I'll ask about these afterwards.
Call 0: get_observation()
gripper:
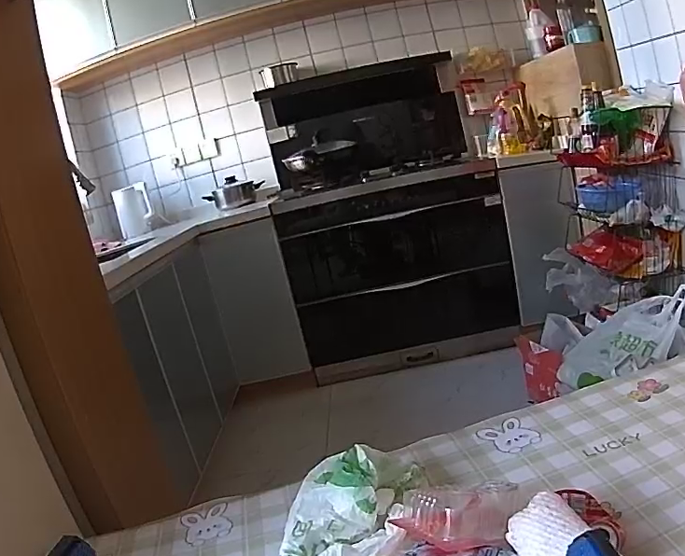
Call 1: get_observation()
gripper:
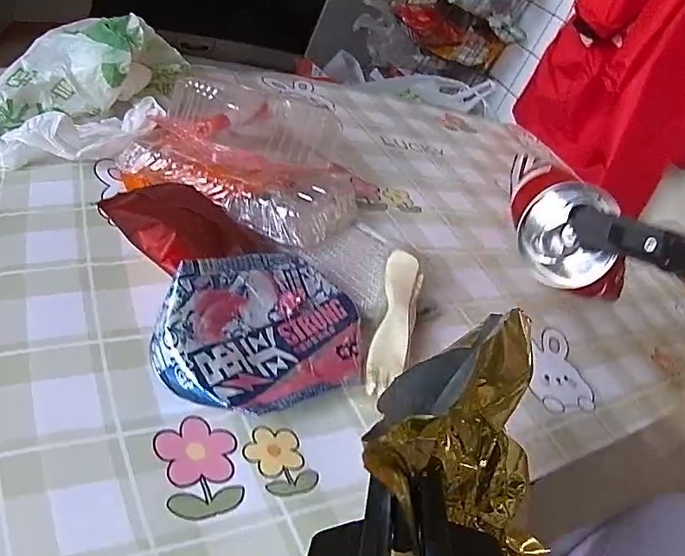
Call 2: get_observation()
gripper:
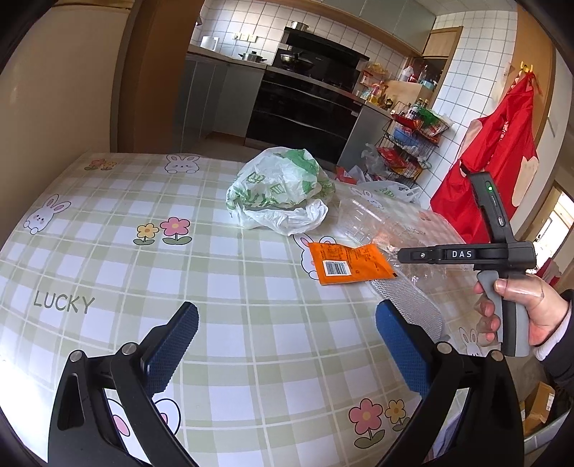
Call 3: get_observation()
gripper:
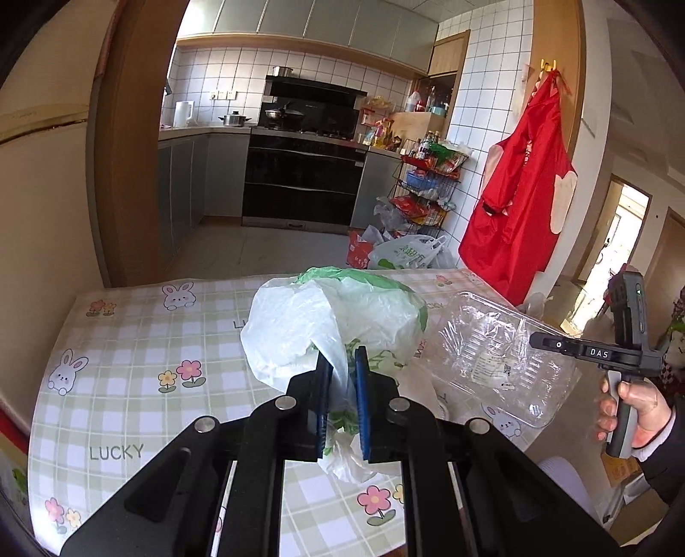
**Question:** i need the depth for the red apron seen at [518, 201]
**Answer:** Estimated at 2.6 ft.

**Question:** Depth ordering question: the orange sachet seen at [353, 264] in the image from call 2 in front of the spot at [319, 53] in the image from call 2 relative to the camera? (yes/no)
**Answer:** Yes

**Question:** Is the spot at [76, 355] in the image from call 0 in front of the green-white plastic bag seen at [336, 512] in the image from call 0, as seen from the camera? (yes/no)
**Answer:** No

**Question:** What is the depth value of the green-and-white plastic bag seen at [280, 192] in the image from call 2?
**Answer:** The green-and-white plastic bag seen at [280, 192] in the image from call 2 sits about 1.0 ft away.

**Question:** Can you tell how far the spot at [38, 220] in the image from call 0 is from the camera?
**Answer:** That's 3.1 ft.

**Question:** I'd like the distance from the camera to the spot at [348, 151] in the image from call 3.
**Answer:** Roughly 6.1 ft.

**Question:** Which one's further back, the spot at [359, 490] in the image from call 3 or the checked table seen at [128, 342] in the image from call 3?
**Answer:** The checked table seen at [128, 342] in the image from call 3 is farther.

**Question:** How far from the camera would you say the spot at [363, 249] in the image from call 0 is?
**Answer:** It's 7.6 ft away.

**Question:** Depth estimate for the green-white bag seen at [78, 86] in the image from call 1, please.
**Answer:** 1.2 ft or so.

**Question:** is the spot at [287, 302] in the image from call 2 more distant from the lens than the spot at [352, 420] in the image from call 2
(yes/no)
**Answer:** Yes

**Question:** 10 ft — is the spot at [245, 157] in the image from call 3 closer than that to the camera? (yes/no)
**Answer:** Yes

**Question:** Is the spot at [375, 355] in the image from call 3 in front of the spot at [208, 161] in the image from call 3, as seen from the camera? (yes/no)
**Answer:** Yes

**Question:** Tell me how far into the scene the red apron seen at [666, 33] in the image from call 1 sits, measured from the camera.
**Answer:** Roughly 2.5 ft.

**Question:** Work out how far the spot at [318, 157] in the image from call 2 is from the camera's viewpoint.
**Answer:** It's roughly 6.6 ft from the lens.

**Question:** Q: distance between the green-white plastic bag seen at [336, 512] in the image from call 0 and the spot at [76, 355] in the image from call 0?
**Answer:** Close to 2.1 ft.

